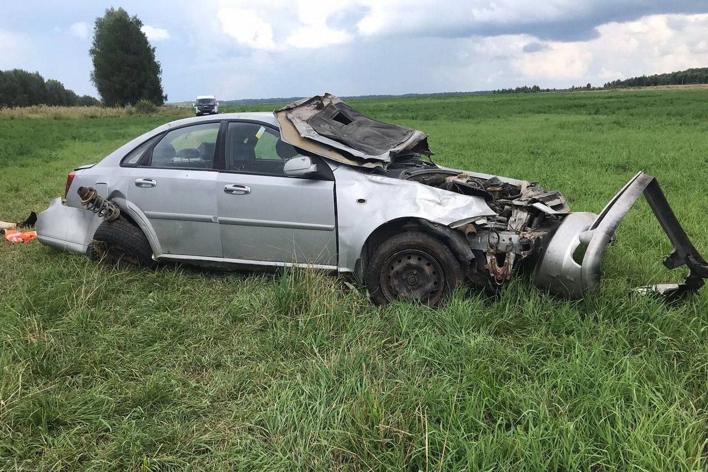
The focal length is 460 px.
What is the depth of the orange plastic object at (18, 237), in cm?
569.5
